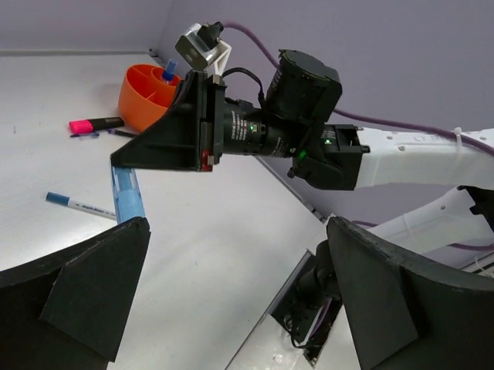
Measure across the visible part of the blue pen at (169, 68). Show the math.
Actual span ≈ 4.9 cm
Edge pixels: (165, 82), (173, 59)
Span in pixels = √((173 - 165)² + (82 - 59)²) = 24 px
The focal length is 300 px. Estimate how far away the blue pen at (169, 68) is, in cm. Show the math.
Distance from the camera = focal length × actual span / span in pixels = 300 × 4.9 / 24 = 61.2 cm
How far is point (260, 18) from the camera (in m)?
0.738
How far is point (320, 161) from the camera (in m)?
0.338
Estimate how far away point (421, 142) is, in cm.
34.8
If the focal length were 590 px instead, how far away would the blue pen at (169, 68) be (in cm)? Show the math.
Distance from the camera = focal length × actual span / span in pixels = 590 × 4.9 / 24 = 120.5 cm
